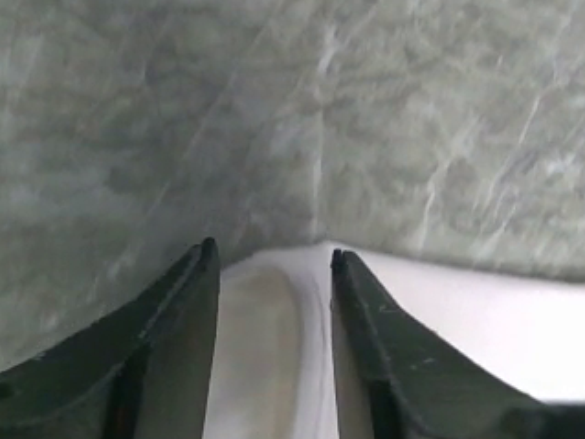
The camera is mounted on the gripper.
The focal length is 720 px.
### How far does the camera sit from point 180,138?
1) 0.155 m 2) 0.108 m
1) 0.155 m

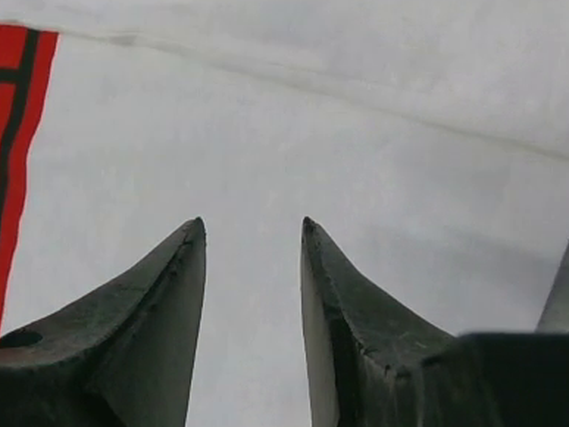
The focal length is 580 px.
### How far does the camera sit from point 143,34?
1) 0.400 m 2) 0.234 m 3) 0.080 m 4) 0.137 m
2) 0.234 m

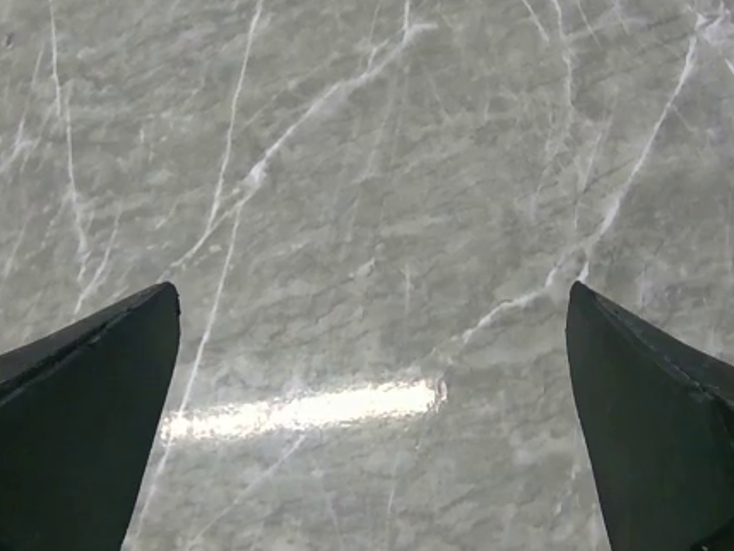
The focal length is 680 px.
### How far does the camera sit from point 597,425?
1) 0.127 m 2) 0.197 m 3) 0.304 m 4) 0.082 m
1) 0.127 m

